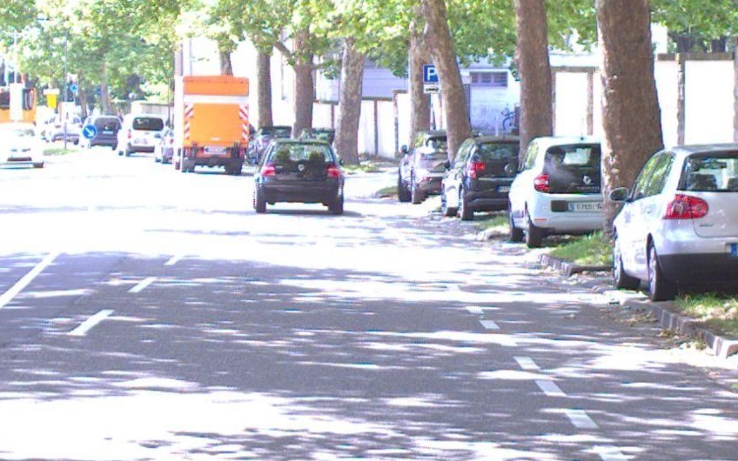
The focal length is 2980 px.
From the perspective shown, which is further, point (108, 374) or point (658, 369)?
point (658, 369)

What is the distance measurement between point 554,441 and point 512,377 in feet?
12.1

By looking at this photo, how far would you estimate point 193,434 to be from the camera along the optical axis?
1481 cm

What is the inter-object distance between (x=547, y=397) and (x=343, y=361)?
241cm

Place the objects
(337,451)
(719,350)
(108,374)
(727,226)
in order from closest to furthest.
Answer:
1. (337,451)
2. (108,374)
3. (719,350)
4. (727,226)

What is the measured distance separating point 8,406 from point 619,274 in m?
16.0

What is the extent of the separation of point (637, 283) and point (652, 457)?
15.2 meters

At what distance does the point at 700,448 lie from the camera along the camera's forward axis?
1470 centimetres

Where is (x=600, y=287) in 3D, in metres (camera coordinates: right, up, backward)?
(2.29, -0.56, -29.50)

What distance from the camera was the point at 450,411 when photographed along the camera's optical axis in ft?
53.9

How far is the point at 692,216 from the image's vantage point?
1046 inches

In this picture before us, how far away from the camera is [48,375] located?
1792 centimetres

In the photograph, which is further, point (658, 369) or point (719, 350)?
point (719, 350)

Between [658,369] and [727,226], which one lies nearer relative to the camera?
[658,369]

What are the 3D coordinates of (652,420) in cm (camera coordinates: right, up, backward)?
(153, -102, -1607)

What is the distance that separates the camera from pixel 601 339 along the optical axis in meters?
22.1

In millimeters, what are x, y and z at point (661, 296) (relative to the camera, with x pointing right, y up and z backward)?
(2712, -608, -27576)

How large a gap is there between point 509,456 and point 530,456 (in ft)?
0.38

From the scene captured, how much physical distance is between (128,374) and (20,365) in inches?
30.6

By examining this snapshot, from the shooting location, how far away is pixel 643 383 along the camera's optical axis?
18.6 m

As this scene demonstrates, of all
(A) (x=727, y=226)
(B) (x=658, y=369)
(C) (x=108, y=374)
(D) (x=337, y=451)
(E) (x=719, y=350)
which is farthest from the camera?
(A) (x=727, y=226)

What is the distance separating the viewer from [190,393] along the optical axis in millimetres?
17036

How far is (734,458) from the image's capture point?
14222 millimetres
